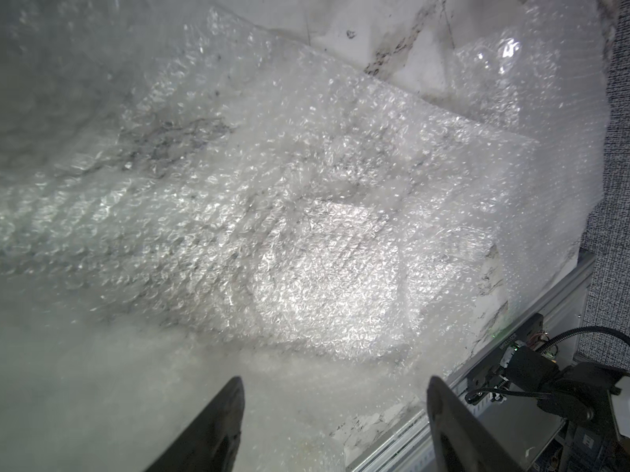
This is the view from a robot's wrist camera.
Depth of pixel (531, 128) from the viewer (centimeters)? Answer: 32.0
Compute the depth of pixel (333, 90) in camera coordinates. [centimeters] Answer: 20.3
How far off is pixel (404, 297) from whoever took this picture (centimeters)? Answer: 29.4
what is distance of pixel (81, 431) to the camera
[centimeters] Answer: 18.7
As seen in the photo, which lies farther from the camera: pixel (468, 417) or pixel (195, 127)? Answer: pixel (195, 127)
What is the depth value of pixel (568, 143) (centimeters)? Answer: 36.4
